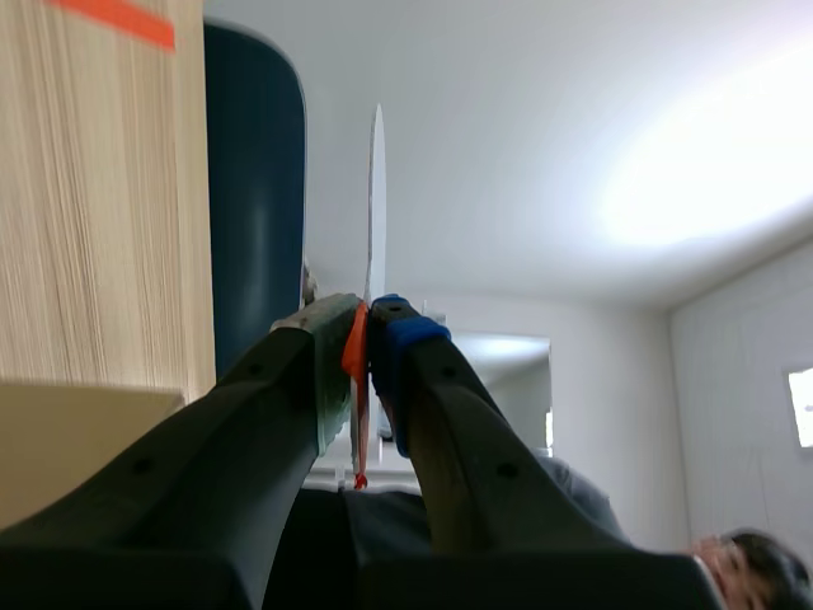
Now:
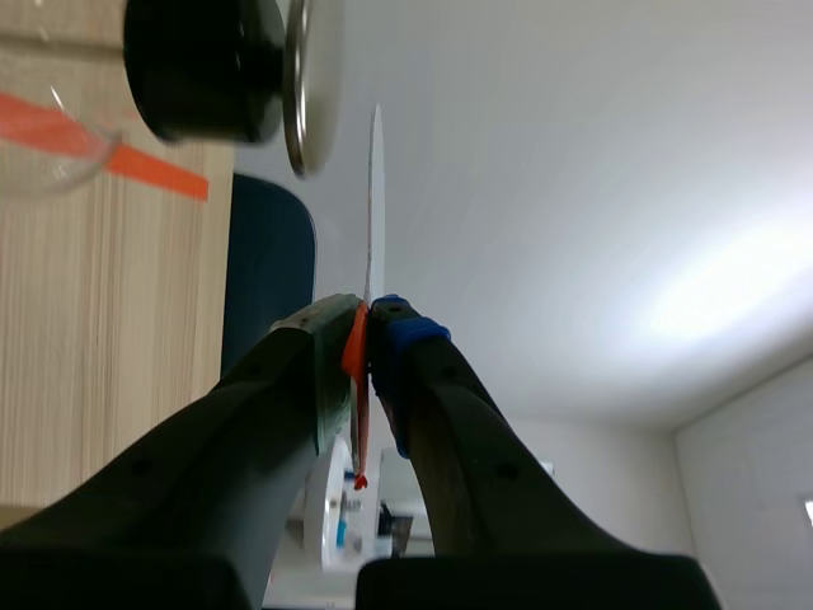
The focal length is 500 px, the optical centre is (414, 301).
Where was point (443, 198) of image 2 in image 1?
[444, 63]
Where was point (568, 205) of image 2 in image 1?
[580, 70]
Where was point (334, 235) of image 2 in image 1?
[326, 108]
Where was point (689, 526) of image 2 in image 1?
[673, 398]
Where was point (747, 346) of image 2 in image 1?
[753, 226]
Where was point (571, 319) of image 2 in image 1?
[574, 198]
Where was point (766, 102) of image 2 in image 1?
out of view
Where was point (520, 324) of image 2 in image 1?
[522, 204]
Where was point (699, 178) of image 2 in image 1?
[729, 35]
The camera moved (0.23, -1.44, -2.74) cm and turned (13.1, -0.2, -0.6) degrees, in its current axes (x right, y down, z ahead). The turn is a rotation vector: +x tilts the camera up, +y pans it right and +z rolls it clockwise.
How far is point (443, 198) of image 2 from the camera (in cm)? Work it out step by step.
In image 1: (444, 63)
Lens distortion: small
With the camera's turn undone = (444, 63) rotated by (-13.1, 0.2, 0.6) degrees = (445, 192)
Disparity in y = 192 − 198 = -6 px, too small to triangulate
Depth by eye ≈ 132.4 cm
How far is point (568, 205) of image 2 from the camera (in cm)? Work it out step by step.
In image 1: (580, 70)
Lens distortion: small
With the camera's turn undone = (580, 70) rotated by (-13.1, 0.2, 0.6) degrees = (571, 199)
Disparity in y = 199 − 205 = -6 px, too small to triangulate
Depth by eye ≈ 130.9 cm
